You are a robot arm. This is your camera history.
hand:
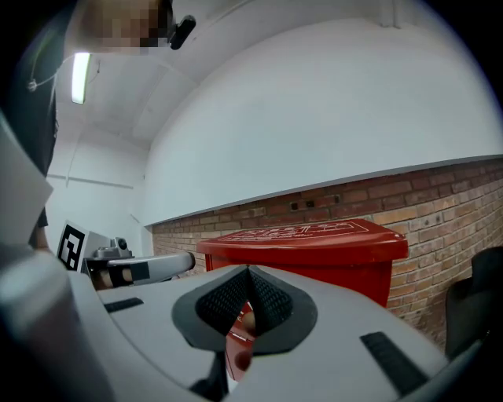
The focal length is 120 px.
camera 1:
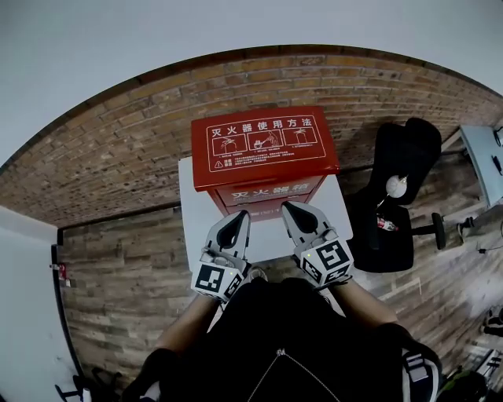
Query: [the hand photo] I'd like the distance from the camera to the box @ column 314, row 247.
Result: Roughly 5.3 inches
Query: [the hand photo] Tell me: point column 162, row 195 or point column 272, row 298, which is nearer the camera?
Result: Point column 272, row 298
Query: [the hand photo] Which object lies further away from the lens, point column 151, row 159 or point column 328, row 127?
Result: Point column 151, row 159
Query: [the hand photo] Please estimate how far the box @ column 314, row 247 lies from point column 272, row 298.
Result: Roughly 3.5 inches
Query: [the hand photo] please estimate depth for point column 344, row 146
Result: Roughly 13.8 inches
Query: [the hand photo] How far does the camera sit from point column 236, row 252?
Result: Roughly 7.6 inches
